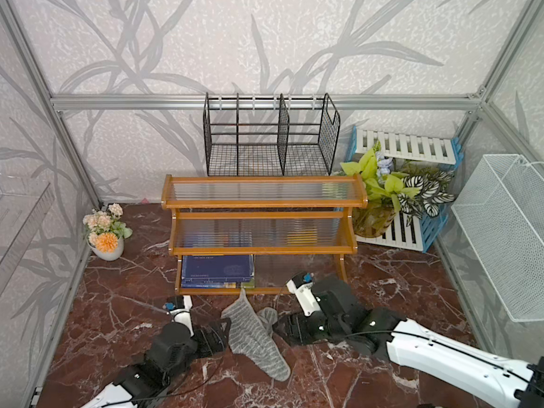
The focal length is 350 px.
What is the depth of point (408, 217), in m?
0.903
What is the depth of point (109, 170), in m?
1.162
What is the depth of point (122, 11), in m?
0.808
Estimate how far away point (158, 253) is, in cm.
109.2
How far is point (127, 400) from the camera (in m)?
0.574
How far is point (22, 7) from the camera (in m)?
0.796
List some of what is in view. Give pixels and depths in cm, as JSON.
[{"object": "black wire mesh organizer", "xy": [245, 136], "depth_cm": 107.0}, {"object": "green potted plant", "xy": [391, 191], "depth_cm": 92.4}, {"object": "flower pot with orange flowers", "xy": [106, 233], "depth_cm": 99.3}, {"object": "blue book", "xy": [237, 272], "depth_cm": 99.5}, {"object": "white and blue slatted crate", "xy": [445, 155], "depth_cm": 97.5}]
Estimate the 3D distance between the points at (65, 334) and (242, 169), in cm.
72.4
